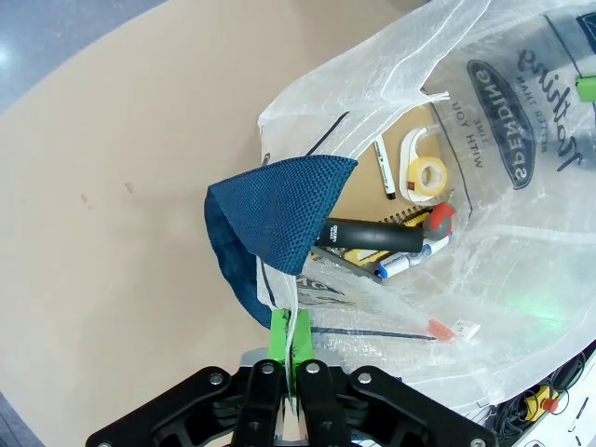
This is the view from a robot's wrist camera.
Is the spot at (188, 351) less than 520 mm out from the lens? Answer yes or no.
yes
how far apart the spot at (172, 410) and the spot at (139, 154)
about 320 mm
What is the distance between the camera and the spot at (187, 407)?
about 85 mm
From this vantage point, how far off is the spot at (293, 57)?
about 362 mm
